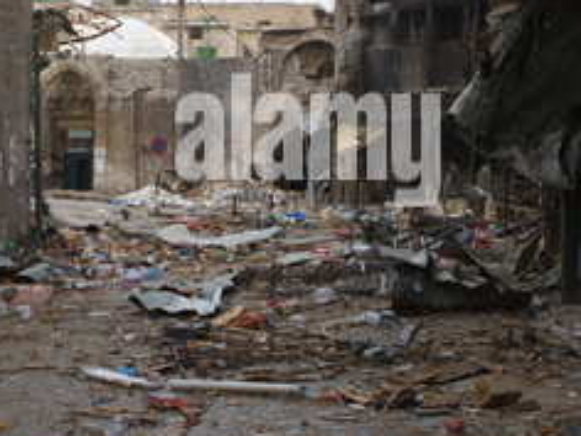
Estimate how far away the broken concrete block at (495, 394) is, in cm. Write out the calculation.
Edge pixels: (473, 392), (522, 392)
Physical size: about 30.2 cm
Size in the image = 522 - 473 = 49 px
Focal length: about 830 px
Depth = focal length * physical size / size in the image = 830 * 30.2 / 49 = 511.6 cm
